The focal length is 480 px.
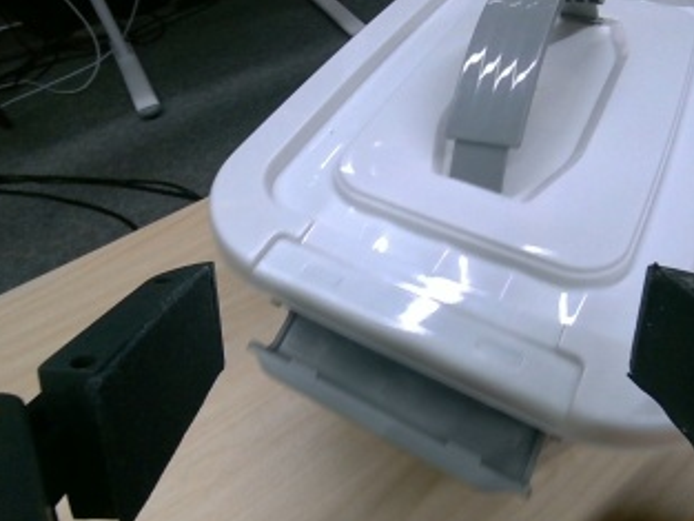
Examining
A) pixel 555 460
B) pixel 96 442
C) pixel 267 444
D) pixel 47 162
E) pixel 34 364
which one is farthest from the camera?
pixel 47 162

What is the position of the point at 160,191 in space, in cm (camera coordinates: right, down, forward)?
(-49.3, -18.4, 132.5)

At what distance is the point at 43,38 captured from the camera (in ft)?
6.07

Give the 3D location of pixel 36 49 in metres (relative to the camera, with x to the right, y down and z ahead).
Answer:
(-1.139, -0.778, 1.859)

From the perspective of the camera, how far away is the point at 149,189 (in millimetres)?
1334

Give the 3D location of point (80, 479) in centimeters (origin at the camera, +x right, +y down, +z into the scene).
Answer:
(-3.5, 2.9, 6.6)

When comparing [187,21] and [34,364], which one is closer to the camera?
[34,364]

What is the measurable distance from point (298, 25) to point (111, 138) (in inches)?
31.21

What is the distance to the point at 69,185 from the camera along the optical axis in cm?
138.0

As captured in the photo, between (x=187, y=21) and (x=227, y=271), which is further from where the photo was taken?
(x=187, y=21)

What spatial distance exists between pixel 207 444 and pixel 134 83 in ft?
5.29

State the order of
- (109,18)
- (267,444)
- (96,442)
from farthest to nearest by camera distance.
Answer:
(109,18)
(267,444)
(96,442)

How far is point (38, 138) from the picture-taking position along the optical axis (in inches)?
60.10

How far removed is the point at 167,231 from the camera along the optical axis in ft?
1.12

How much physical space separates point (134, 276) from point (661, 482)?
31.6 cm

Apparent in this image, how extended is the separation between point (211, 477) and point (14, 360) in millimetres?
146

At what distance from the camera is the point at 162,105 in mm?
1570

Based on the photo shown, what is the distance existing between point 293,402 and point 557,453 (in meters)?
0.13

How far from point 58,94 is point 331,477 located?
1.85 m

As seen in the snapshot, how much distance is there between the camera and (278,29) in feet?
5.91

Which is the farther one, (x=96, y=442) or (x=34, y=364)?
(x=34, y=364)

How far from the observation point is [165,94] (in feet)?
5.26

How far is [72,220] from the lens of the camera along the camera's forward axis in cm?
129.5
